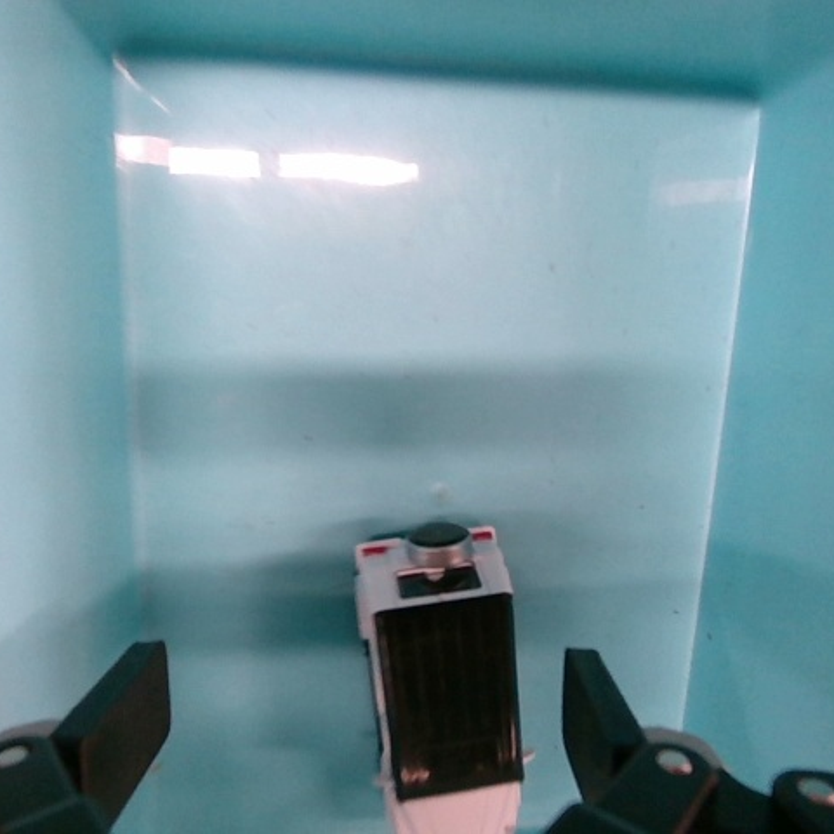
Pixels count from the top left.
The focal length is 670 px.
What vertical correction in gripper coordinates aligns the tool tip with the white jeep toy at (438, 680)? Down by 0.026 m
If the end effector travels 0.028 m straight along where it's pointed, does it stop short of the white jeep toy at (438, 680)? Yep
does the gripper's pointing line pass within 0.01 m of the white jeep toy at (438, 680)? Nope
